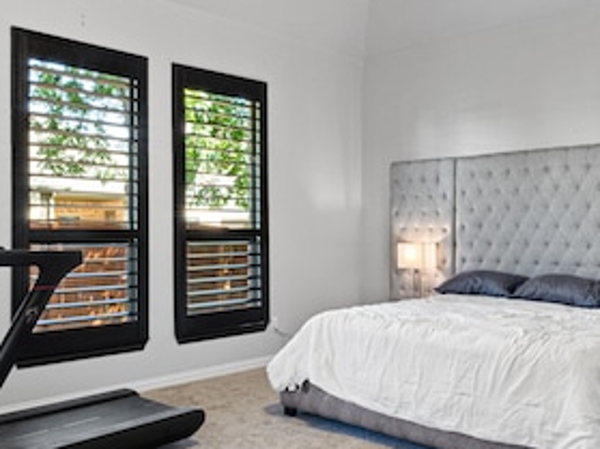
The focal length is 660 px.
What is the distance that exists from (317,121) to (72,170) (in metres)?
2.39

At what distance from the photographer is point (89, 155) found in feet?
14.7

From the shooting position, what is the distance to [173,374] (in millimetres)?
4921

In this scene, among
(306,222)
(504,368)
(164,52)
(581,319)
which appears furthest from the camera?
(306,222)

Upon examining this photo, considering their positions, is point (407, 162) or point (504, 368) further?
point (407, 162)

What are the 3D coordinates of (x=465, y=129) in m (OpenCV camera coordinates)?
(1.44, -0.82, 5.64)

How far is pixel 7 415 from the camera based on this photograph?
3.54m

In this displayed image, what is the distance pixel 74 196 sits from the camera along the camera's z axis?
173 inches

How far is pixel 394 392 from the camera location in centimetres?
344

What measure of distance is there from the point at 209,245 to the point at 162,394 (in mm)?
1174

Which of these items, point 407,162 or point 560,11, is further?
point 407,162

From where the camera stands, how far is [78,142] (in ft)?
14.6

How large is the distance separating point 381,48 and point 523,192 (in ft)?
6.66

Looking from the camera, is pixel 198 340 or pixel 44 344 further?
pixel 198 340

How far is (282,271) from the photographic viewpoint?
224 inches

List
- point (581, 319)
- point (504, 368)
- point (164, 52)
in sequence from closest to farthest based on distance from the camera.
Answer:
point (504, 368) → point (581, 319) → point (164, 52)

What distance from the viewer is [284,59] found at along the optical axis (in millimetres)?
5764

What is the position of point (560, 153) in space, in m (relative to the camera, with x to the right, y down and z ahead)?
(2.00, -0.54, 4.97)

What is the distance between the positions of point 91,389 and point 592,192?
12.6 ft

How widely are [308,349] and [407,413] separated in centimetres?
80

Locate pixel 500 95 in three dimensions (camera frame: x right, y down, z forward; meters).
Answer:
(1.67, -1.07, 5.41)

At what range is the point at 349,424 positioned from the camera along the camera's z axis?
379 cm

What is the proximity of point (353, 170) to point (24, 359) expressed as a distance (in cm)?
342
